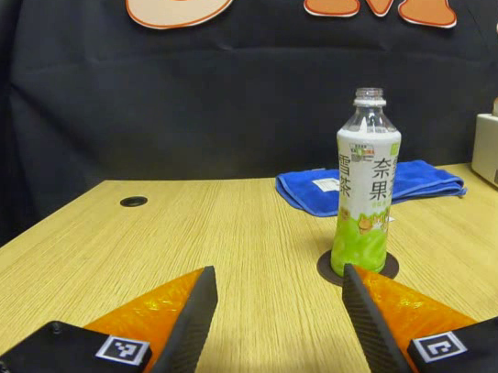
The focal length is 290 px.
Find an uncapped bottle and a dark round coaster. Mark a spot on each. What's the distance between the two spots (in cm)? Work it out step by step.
Uncapped bottle: at (368, 183), depth ≈ 25.4 cm
Dark round coaster: at (326, 268), depth ≈ 30.7 cm
Difference across the image ≈ 12.5 cm
Depth difference = 30.7 - 25.4 = 5.3 cm
Distance = √(difference across the image² + depth difference²) = √(12.5² + 5.3²) = 13.6 cm
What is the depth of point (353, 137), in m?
0.25
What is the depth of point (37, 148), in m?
0.55
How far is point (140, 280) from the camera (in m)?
0.27
